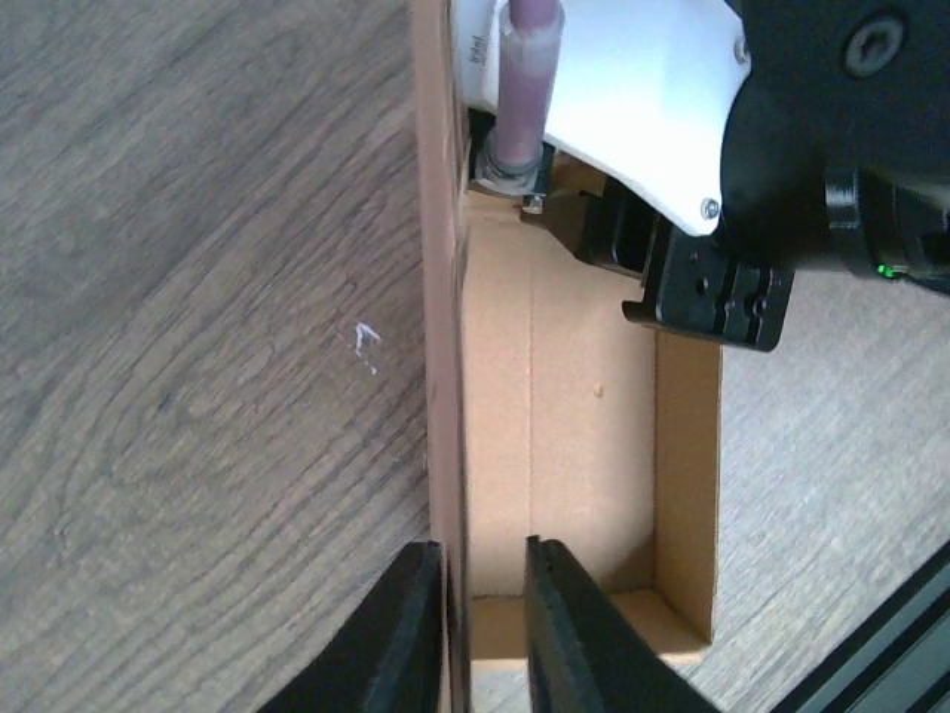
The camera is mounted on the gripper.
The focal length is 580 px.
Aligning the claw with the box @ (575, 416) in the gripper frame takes 4.1 cm to the right and 5.8 cm down.
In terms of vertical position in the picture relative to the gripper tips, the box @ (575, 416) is further up.
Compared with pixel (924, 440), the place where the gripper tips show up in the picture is lower.
